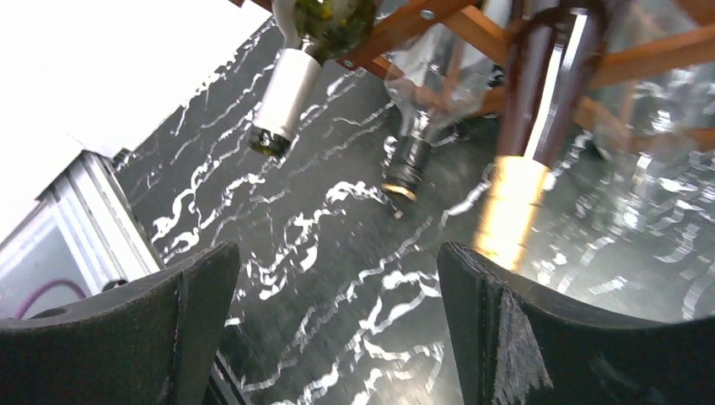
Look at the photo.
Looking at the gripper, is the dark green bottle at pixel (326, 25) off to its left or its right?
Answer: Left.
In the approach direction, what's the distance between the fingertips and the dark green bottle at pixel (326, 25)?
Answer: 6.5 in.
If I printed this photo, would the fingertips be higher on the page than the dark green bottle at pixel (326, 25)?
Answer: No.
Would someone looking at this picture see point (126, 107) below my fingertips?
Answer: No.
